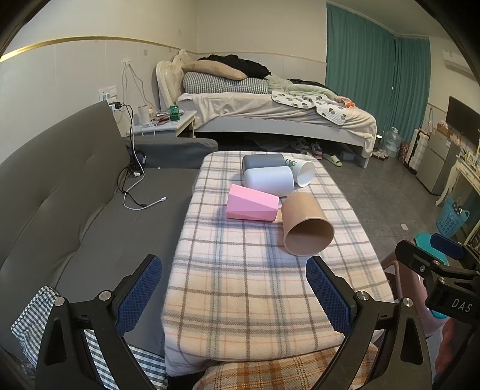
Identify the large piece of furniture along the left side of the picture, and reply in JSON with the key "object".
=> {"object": "sofa"}
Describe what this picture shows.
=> Several cups lie on a plaid-covered table in front of a gripper, with a grey sofa to the left and a bed in the background of the room.
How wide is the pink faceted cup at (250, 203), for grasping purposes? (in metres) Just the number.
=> 0.059
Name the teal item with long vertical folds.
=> It is a curtain.
